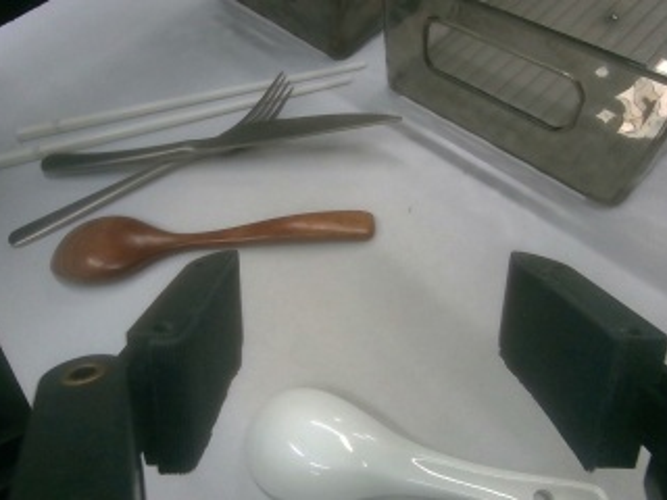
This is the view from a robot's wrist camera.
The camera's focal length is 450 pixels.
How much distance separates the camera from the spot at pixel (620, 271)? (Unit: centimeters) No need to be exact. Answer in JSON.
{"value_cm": 20}

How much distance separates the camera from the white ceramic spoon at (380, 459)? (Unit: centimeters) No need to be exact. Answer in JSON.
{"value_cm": 17}

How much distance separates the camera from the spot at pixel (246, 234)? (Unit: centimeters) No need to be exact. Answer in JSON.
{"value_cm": 24}

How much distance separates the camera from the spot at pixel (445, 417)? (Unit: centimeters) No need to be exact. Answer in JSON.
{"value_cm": 18}

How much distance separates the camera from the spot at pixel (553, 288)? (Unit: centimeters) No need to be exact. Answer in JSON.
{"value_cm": 8}

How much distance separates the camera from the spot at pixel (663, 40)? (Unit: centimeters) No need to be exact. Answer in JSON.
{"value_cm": 27}

